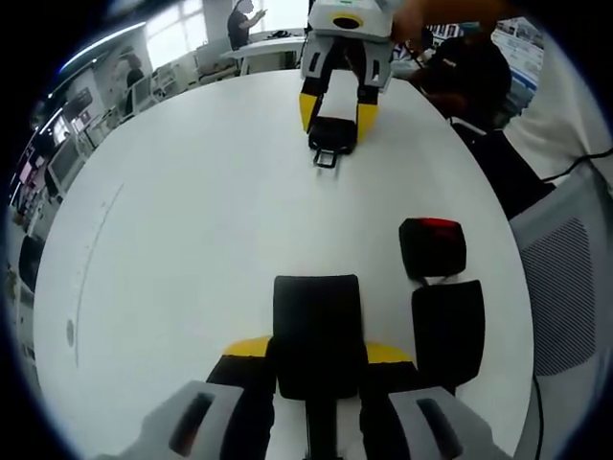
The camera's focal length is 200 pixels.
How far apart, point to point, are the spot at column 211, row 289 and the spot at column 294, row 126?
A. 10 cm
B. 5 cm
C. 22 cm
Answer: C.
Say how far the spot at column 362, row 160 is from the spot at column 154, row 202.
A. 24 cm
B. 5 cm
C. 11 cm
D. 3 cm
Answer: A.
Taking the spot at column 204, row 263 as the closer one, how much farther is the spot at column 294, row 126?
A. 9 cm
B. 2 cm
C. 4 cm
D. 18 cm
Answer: A.
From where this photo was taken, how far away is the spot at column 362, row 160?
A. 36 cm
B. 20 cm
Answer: B.
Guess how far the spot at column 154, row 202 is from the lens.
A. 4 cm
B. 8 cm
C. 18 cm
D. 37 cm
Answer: C.
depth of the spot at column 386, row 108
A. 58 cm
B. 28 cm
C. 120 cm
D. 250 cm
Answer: B.
